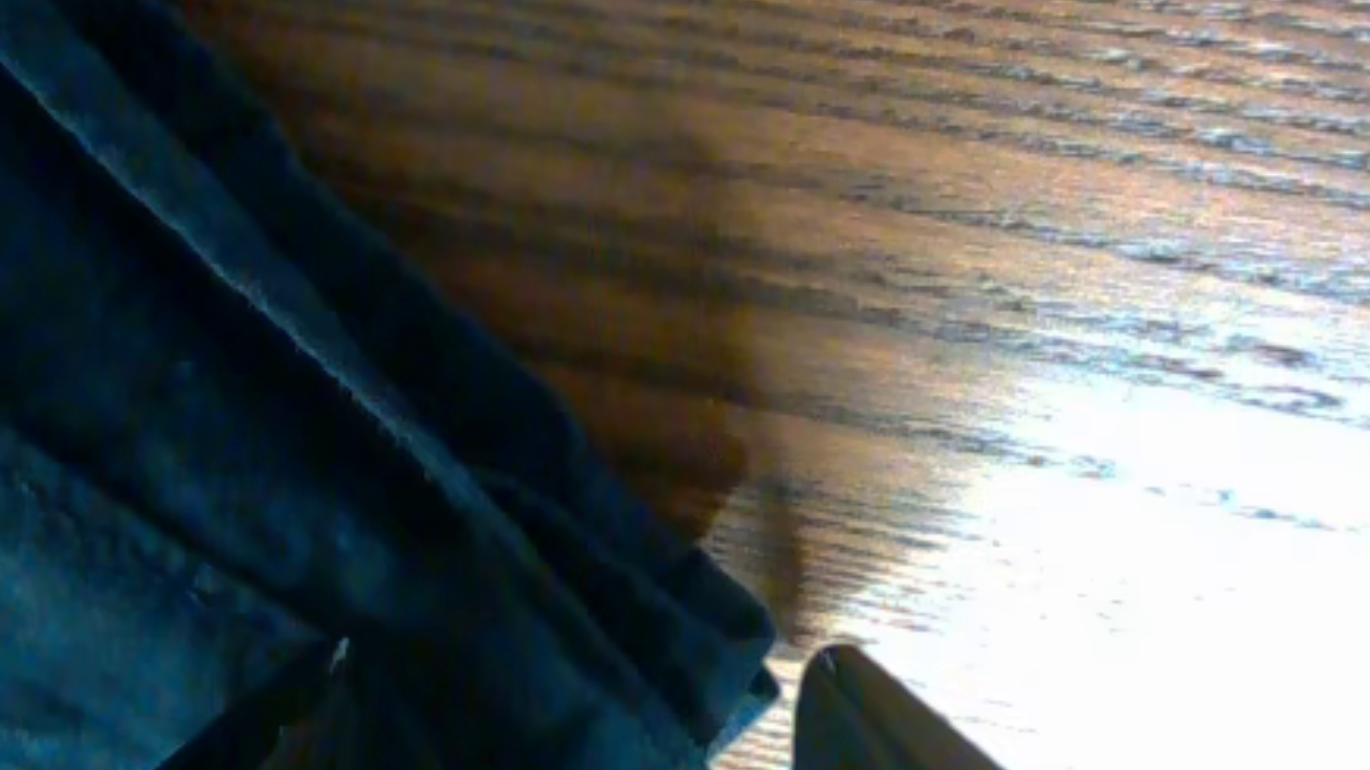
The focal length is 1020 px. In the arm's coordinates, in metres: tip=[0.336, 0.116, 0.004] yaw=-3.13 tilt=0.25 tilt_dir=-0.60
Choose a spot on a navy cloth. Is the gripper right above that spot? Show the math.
Navy cloth: at (61, 438)
Where the gripper would land: (590, 653)
Offset right in the picture ≈ -0.057 m
Offset up in the picture ≈ 0.018 m
Picture right, in the arm's axes = (cos(yaw), sin(yaw)) = (cos(-3.13), sin(-3.13)) = (-1.000, -0.012)
Picture up, in the arm's axes = (-sin(yaw), cos(yaw)) = (0.012, -1.000)
Move = offset right × picture right + offset up × picture up = -0.057 × (-1.000, -0.012) + 0.018 × (0.012, -1.000) = (0.057, -0.017) m
Goal = tip + move = (0.336, 0.116) + (0.057, -0.017) = (0.393, 0.099) m
Distance to move = √(0.057² + (-0.017)²) = 0.059 m
Lined up (within 0.02 m)? 0.059 ≥ 0.02, so no
